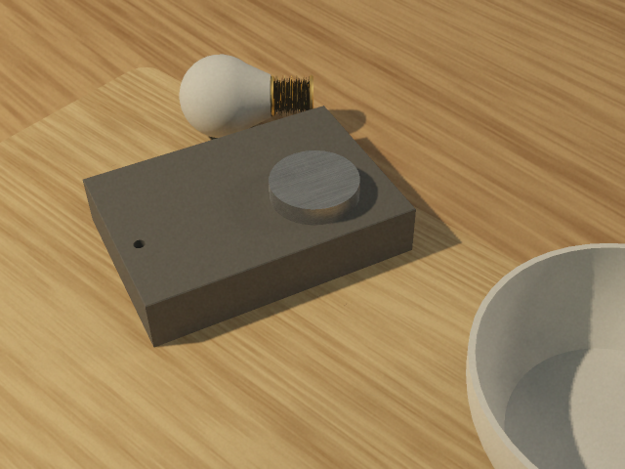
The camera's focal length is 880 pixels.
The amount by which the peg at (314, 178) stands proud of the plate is 0.4 inches.
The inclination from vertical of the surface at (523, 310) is 18°.
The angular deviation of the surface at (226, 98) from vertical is 31°.
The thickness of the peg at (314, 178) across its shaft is 1.9 inches.
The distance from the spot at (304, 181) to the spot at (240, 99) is 3.5 inches.
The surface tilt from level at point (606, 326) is 55°.
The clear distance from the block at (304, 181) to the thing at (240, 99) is 0.3 inches.
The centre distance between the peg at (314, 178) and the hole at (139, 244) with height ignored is 3.8 inches.
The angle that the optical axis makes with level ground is 44°.
